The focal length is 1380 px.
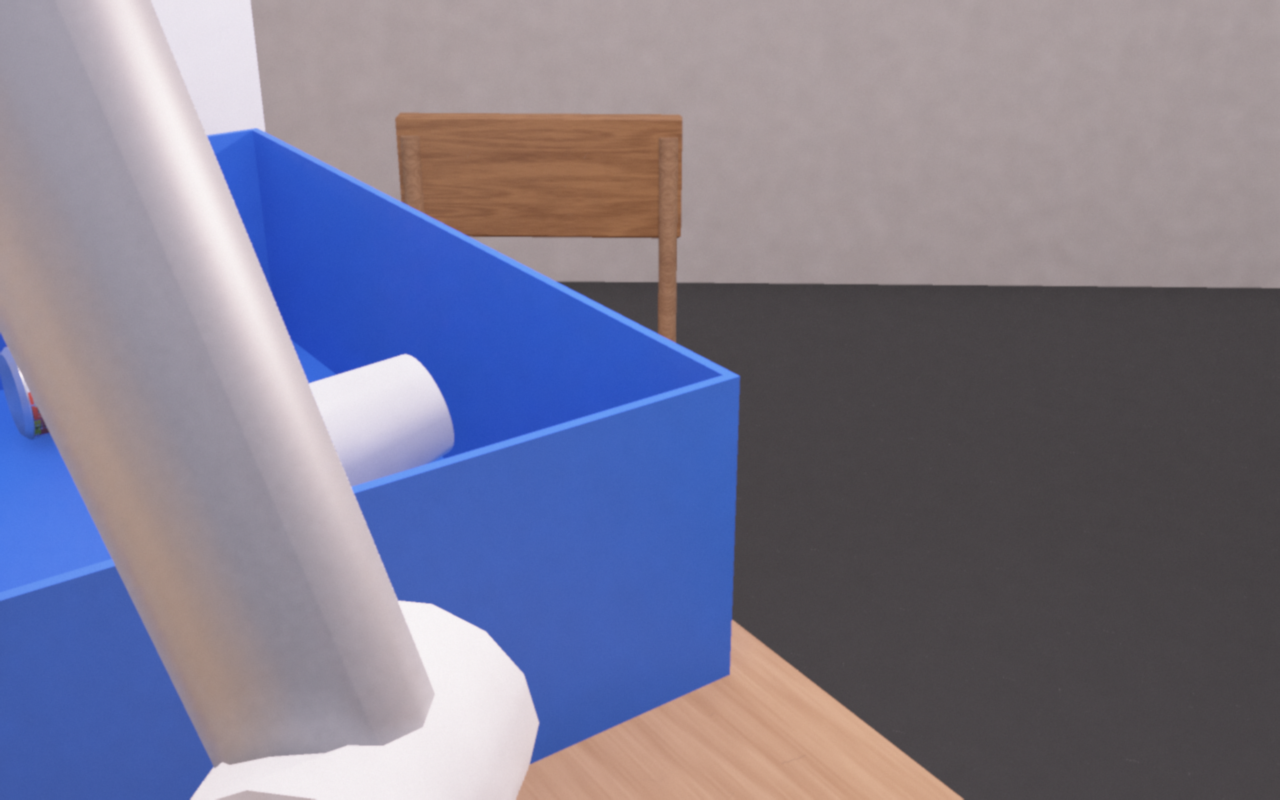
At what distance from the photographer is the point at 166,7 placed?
3.910 ft

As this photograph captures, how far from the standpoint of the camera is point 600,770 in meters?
0.651

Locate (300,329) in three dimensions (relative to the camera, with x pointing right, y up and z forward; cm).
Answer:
(-27.2, 5.7, 110.6)

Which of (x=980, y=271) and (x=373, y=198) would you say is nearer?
(x=373, y=198)

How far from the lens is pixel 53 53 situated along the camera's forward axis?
26.0 centimetres

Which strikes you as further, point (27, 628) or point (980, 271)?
point (980, 271)

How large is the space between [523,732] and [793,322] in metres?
3.254

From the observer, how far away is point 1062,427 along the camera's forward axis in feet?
9.885

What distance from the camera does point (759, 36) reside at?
3.569 meters

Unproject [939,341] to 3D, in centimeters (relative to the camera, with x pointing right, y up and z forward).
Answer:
(75.1, 14.7, 346.2)

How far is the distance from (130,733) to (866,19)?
330.8 centimetres

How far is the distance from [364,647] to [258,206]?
0.855 meters

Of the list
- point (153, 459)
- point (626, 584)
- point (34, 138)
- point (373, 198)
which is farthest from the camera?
point (373, 198)

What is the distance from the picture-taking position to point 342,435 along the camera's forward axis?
0.636 meters

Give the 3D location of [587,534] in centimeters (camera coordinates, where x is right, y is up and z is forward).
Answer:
(-2.4, -6.1, 62.6)

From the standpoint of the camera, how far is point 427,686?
338 millimetres

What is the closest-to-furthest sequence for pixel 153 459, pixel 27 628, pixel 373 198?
pixel 153 459, pixel 27 628, pixel 373 198

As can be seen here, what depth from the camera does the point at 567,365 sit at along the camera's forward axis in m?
0.768

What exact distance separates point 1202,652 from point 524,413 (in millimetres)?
1780

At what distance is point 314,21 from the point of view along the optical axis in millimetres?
3583

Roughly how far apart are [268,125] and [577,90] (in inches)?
32.97

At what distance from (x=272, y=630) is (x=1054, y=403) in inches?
118.23

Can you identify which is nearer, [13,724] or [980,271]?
[13,724]
